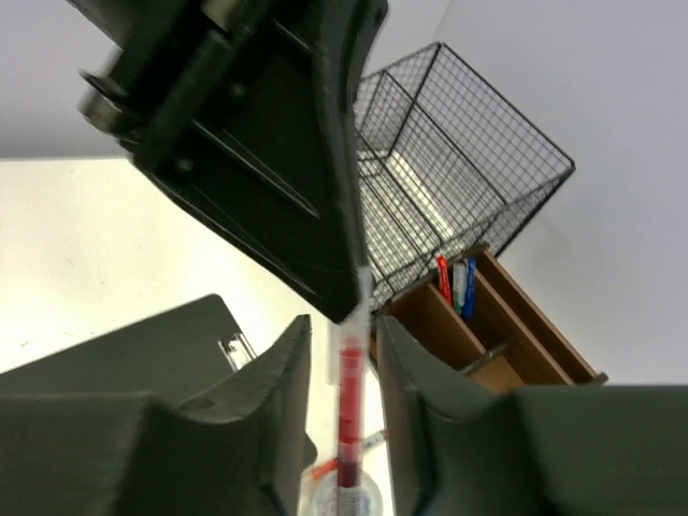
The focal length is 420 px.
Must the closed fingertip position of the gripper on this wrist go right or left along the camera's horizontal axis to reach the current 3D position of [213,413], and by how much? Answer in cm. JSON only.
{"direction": "left", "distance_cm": 2.0}

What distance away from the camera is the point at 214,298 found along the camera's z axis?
484 mm

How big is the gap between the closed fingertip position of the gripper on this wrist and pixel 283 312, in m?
0.363

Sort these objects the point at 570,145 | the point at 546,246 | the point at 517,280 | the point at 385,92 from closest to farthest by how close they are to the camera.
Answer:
1. the point at 570,145
2. the point at 546,246
3. the point at 517,280
4. the point at 385,92

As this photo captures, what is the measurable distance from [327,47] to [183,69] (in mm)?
44

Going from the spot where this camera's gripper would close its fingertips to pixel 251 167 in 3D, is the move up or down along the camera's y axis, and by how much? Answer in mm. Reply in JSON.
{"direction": "up", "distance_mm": 53}

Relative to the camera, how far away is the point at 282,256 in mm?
140

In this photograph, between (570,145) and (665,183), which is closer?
(665,183)

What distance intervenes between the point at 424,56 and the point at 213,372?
0.540m

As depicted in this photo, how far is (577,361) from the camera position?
41.8 centimetres

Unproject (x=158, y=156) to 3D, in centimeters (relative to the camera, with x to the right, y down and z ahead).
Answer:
(-5.7, -3.1, 12.6)

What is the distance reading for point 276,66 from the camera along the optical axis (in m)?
0.129

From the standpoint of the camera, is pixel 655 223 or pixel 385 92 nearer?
pixel 655 223

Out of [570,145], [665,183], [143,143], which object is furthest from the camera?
[570,145]

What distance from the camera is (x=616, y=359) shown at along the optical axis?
19.58 inches

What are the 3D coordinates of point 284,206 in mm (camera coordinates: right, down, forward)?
(-21, -17, 137)

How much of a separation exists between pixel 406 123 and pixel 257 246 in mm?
634

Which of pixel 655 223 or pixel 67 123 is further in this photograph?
pixel 67 123

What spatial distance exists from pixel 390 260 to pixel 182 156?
0.483m

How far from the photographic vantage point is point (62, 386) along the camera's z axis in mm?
381

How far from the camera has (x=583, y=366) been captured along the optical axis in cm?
41.4

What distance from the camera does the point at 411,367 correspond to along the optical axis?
0.313ft

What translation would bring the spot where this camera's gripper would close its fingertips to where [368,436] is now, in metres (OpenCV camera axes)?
(0.022, 0.160, 0.290)

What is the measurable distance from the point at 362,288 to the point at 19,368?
0.397 meters

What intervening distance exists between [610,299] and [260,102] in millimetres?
506

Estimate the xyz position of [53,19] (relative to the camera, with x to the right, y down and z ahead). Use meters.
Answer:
(-0.327, -0.266, 0.462)

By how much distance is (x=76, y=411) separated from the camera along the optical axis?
36 millimetres
